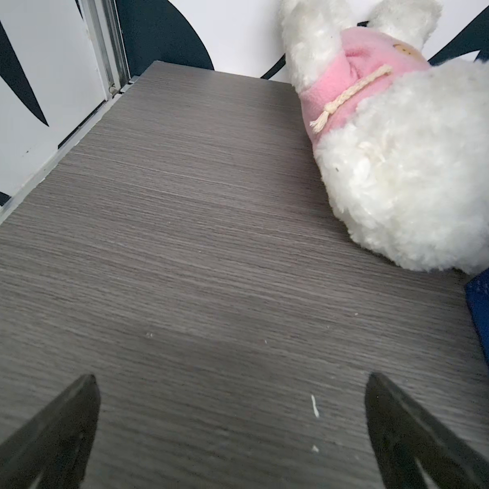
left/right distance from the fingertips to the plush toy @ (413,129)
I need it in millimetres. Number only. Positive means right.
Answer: 101
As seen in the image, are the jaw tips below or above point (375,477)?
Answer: above
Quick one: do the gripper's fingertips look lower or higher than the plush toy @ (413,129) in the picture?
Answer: lower
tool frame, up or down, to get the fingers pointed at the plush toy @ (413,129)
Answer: up
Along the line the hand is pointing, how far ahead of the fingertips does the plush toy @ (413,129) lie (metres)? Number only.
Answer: 0.094
